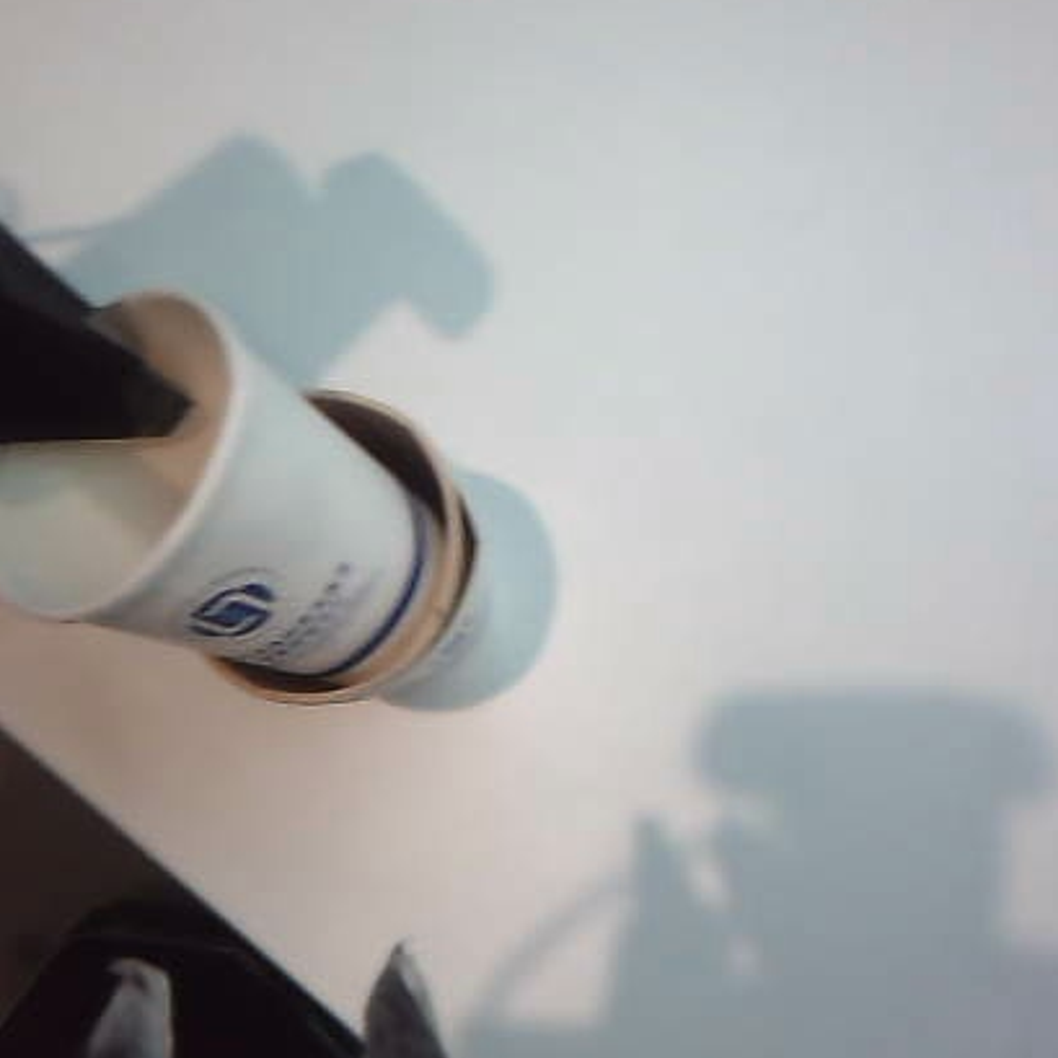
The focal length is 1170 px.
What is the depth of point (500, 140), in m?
0.423
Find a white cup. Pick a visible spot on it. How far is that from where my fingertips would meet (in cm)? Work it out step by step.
Where the fingertips would meet: pixel (274, 974), depth ≈ 9.6 cm
White cup: pixel (247, 539), depth ≈ 22.5 cm
Ahead = object depth − fingertip depth = 22.5 − 9.6 = 12.9 cm
Right of the fingertips ≈ -1.7 cm
Down from the fingertips ≈ -3.3 cm
Distance = √(ahead² + right² + down²) = √(12.9² + (-1.7)² + (-3.3)²) = 13.4 cm
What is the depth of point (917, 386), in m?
0.371
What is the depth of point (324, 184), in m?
0.434
